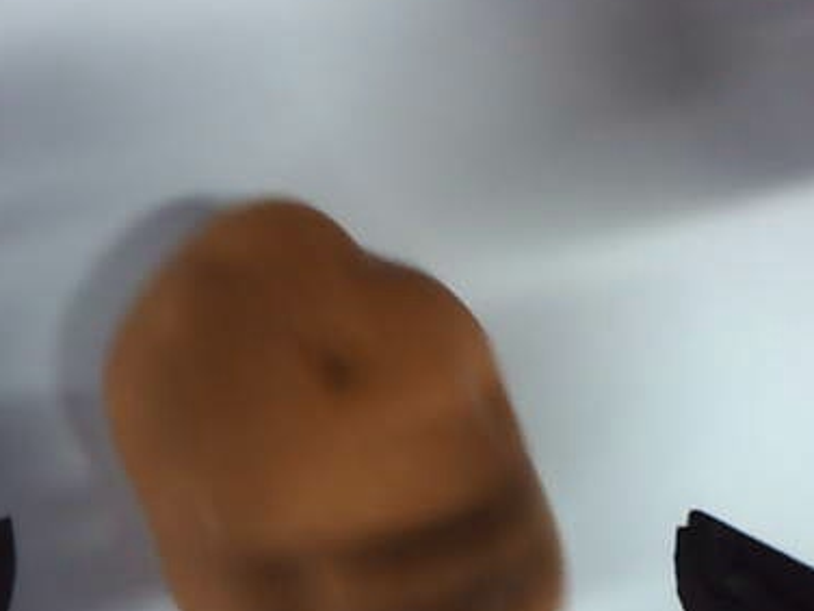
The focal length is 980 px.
The along-axis distance from the fingertips to the potato @ (x=327, y=453) works out to 31 mm.
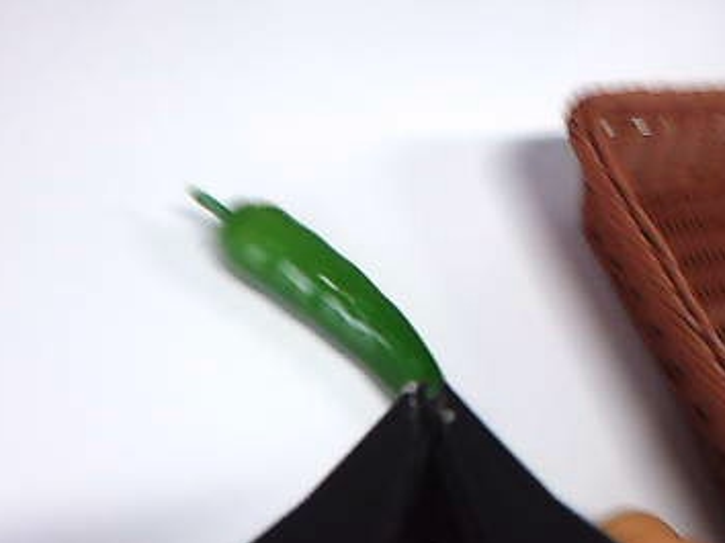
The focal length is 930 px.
The along-axis distance from the fingertips to the cucumber works out to 222 mm.
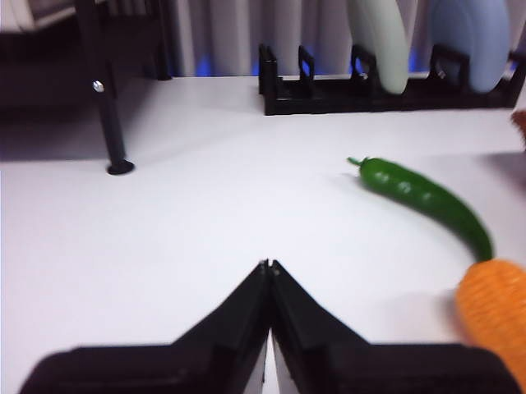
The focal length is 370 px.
The along-axis distance from the fingertips to the whole cucumber works out to 196 mm.
